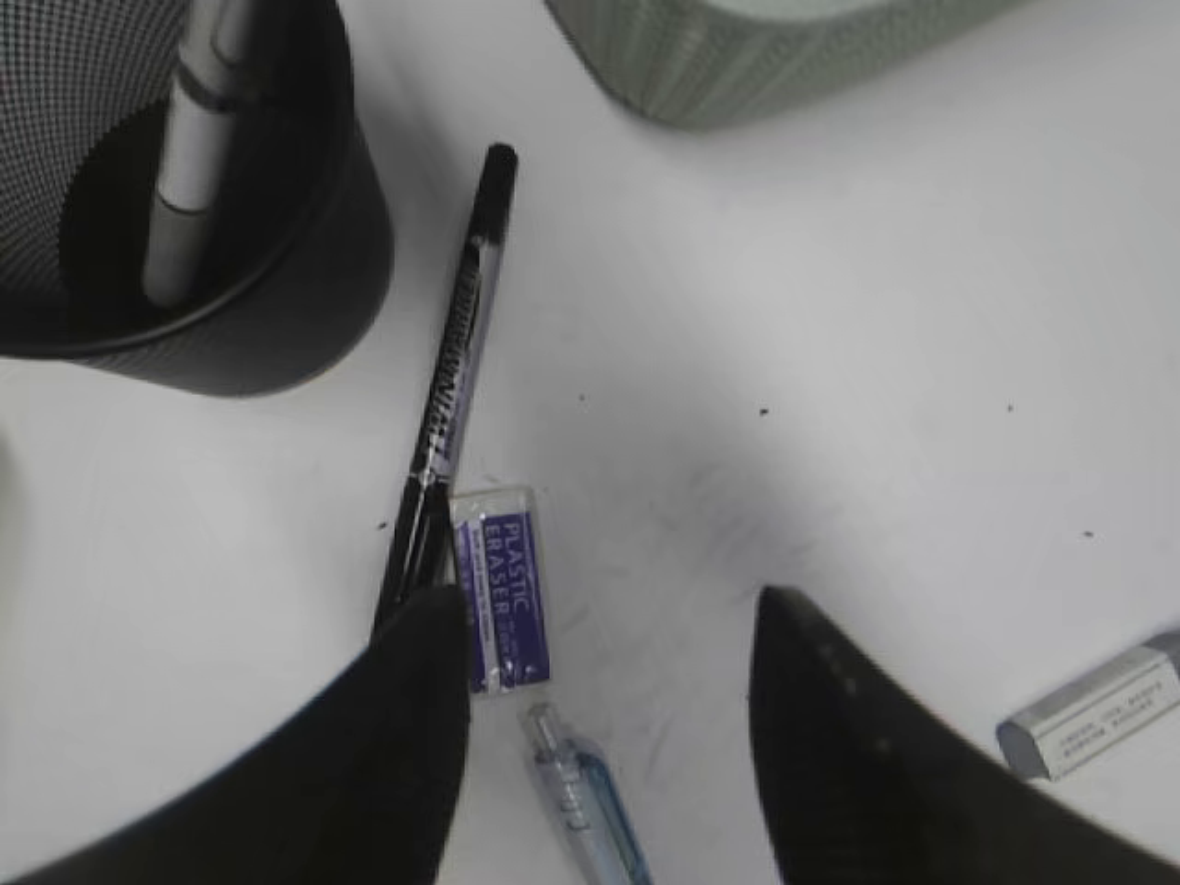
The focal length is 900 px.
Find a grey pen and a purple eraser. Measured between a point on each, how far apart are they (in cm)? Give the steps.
Grey pen: pixel (187, 166), depth ≈ 16.4 cm
Purple eraser: pixel (502, 587), depth ≈ 22.5 cm
Gap in the image plane ≈ 10.1 cm
Depth gap = 22.5 - 16.4 = 6.1 cm
Distance = √(gap in the image plane² + depth gap²) = √(10.1² + 6.1²) = 11.8 cm
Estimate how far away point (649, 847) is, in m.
0.236
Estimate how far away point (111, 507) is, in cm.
22.4
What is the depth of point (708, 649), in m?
0.241
